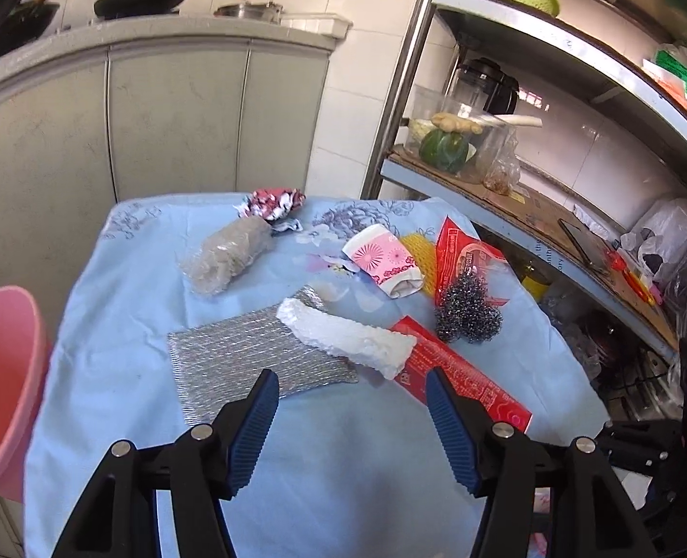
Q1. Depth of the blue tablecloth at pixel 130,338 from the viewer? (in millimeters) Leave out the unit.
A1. 189

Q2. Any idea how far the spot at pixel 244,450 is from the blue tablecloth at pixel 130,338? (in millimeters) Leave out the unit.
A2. 182

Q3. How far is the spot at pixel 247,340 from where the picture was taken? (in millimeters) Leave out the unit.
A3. 205

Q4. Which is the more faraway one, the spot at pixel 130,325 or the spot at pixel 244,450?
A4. spot at pixel 130,325

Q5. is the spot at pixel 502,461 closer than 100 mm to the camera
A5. Yes.

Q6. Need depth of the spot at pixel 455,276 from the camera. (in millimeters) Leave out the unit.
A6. 284

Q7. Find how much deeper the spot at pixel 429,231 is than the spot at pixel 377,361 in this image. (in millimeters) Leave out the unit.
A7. 205

